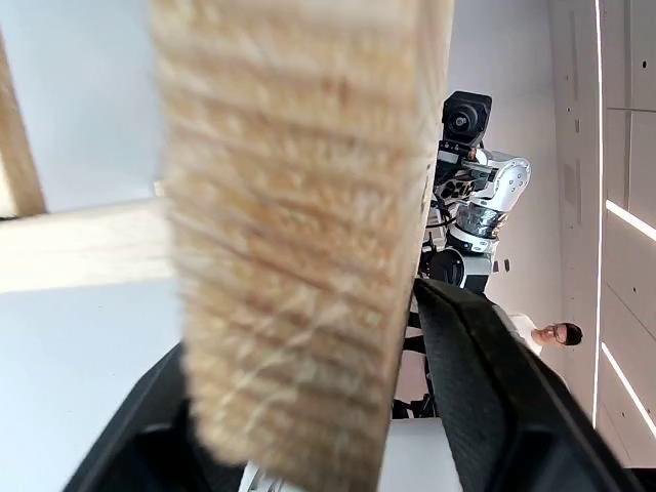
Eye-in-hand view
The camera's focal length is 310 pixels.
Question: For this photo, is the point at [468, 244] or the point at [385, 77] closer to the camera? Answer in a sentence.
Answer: Of the point at [468, 244] and the point at [385, 77], the lower depth value goes to the point at [385, 77].

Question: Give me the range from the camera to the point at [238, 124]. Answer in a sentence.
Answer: Relative to the camera, the point at [238, 124] sits at a depth of 4.4 cm.

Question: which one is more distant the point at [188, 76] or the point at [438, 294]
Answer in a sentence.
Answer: Between the point at [438, 294] and the point at [188, 76], the one that lies farther from the camera is the point at [438, 294].

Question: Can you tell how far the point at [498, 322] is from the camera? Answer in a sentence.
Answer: From where the picture was taken, the point at [498, 322] is about 6.7 cm away.

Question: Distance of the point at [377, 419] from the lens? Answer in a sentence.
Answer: The z-distance from the camera to the point at [377, 419] is 6.3 cm.

